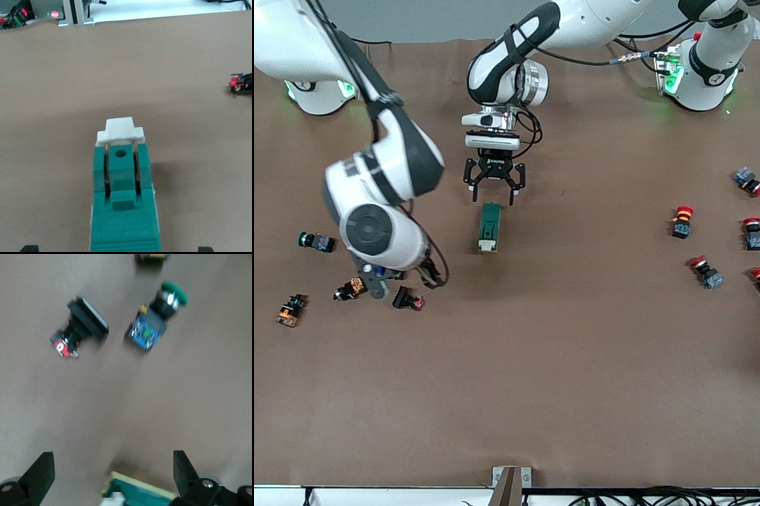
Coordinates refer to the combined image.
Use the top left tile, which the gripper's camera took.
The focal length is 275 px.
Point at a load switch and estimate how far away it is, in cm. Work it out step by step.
Position in the image: (123, 226)
Endpoints: (91, 214), (156, 209)
Span in the image = √((156 − 91)² + (214 − 209)²) = 65 px
Real span ≈ 4.4 cm
Depth = focal length × real span ÷ span in the image = 275 × 4.4 ÷ 65 = 18.6 cm
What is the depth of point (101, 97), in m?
0.37
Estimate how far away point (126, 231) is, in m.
0.17
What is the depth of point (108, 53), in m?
0.49
